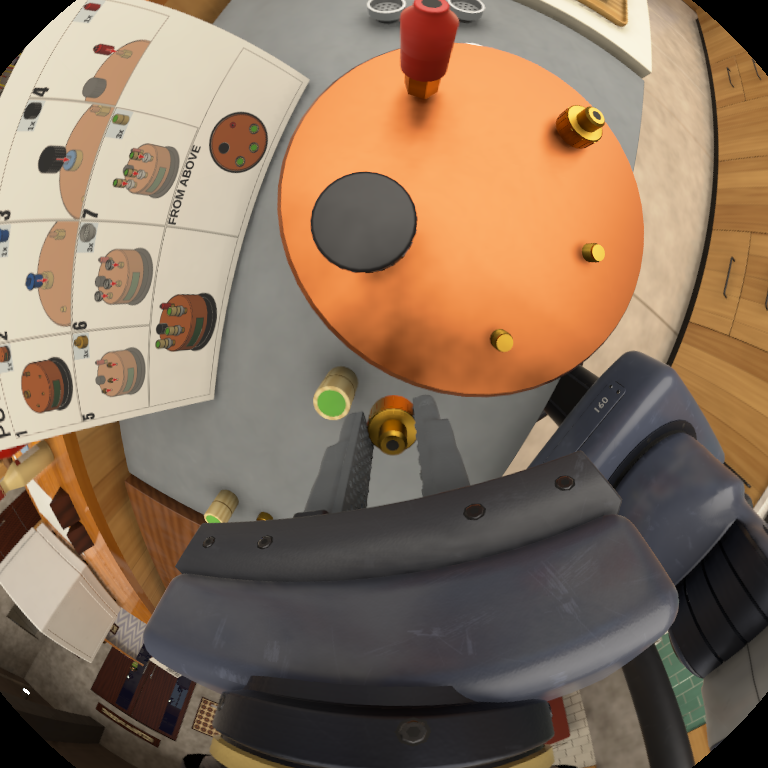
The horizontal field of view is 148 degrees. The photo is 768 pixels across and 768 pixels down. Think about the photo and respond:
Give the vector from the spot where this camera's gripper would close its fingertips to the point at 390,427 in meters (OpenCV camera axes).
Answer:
(-0.002, 0.001, -0.018)

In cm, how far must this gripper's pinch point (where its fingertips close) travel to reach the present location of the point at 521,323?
9.4

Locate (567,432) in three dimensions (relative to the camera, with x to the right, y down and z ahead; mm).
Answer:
(186, 49, 259)

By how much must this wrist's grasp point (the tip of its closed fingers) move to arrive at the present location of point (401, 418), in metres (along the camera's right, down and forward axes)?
(0.004, -0.002, -0.012)

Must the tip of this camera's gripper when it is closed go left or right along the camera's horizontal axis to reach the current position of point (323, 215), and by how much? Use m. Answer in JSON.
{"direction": "left", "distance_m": 0.030}

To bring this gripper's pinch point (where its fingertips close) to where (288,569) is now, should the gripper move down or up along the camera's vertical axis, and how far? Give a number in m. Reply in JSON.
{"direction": "down", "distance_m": 0.021}

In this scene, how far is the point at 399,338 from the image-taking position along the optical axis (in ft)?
0.547

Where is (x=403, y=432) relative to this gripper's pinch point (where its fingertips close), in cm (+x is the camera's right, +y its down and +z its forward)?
(0.4, 0.3, -1.9)

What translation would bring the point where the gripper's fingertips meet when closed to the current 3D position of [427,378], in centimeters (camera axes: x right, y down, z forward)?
(2.1, -2.2, 2.0)

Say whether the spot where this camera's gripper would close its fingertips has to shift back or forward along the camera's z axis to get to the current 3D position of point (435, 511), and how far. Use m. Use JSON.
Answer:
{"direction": "back", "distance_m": 0.095}

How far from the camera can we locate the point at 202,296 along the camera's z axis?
0.893 ft

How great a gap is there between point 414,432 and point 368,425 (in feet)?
0.076

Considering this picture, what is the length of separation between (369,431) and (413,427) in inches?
0.86

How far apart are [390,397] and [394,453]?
30mm

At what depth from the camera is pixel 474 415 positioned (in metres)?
0.349

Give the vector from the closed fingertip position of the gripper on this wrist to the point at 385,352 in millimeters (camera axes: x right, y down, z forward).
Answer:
(-4, -37, 15)

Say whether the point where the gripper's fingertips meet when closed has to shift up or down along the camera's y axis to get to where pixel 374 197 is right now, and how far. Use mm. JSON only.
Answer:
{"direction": "up", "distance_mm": 97}

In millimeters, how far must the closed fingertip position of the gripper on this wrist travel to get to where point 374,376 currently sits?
184

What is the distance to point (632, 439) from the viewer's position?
19.9 centimetres

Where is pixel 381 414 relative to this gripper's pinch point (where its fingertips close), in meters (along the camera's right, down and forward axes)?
(-0.006, -0.004, -0.012)
